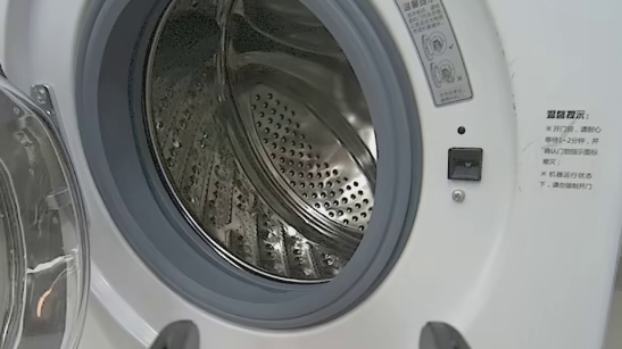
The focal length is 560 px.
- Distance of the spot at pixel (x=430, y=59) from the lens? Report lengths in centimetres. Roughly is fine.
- 38 centimetres, roughly.
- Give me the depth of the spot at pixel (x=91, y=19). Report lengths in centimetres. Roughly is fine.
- That's 50 centimetres.
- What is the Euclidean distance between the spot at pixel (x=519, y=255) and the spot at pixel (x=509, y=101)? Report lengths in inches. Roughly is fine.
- My estimate is 4 inches.
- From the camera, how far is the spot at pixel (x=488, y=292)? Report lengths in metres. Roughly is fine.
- It's roughly 0.38 metres from the lens.
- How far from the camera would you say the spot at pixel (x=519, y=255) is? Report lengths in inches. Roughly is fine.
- Close to 14 inches.
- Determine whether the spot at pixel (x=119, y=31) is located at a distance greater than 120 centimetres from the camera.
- no
